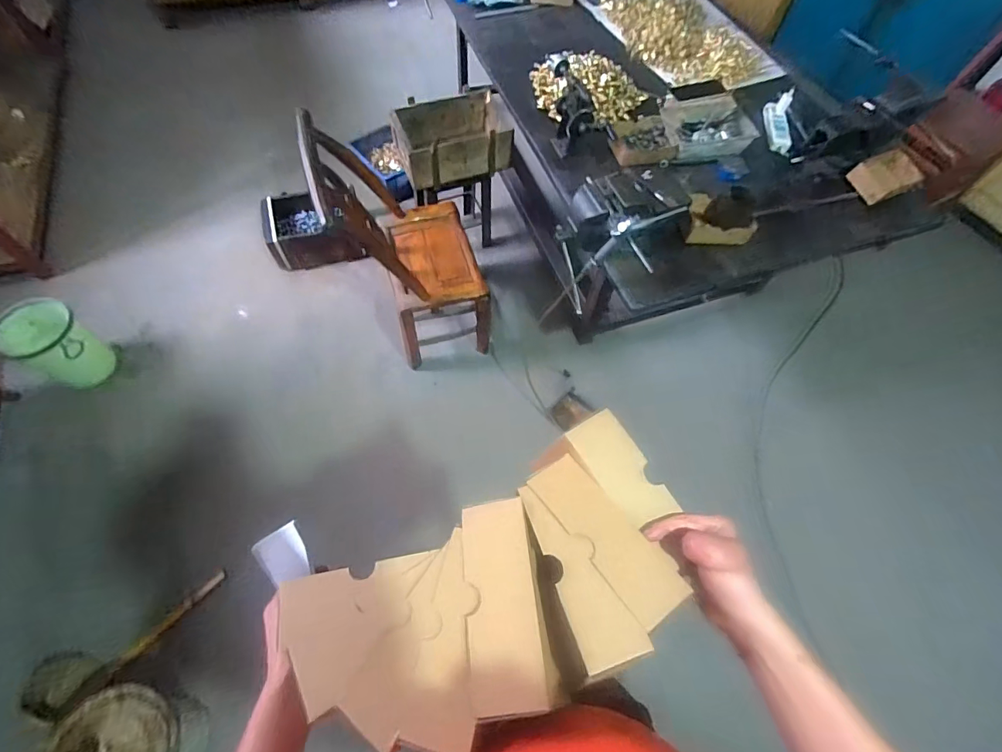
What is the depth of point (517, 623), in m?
0.370
